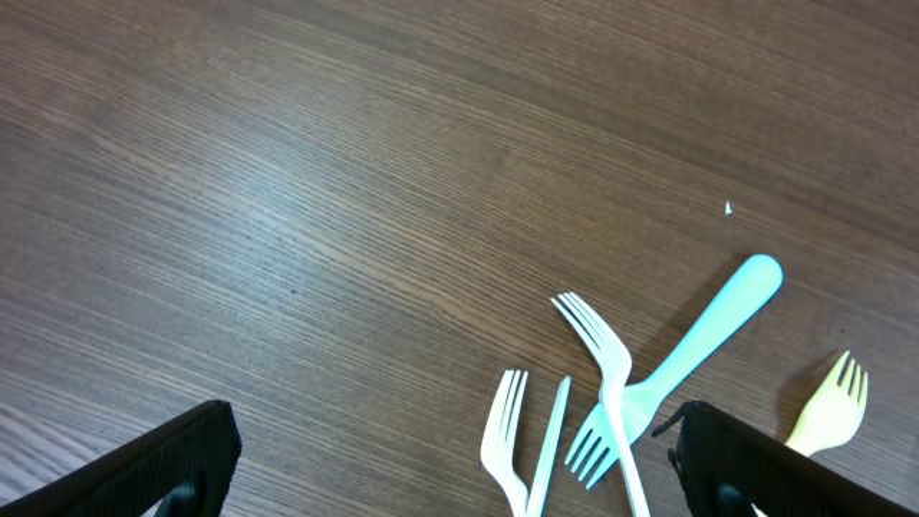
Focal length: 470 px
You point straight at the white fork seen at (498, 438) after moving 1.9 cm right and 10.6 cm down.
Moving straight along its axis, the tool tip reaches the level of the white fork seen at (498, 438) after 9.5 cm.
